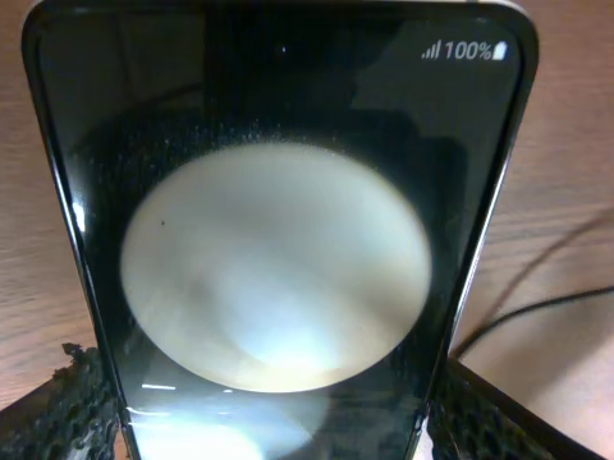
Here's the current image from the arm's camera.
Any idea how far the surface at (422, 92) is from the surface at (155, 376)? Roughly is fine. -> 75 mm
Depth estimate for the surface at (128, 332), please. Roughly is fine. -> 80 mm
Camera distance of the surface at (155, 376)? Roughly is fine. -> 85 mm
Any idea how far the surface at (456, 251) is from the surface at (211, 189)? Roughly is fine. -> 45 mm
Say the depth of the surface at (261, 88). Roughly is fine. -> 62 mm
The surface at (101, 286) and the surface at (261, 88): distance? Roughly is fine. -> 47 mm
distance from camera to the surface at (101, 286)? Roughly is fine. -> 75 mm
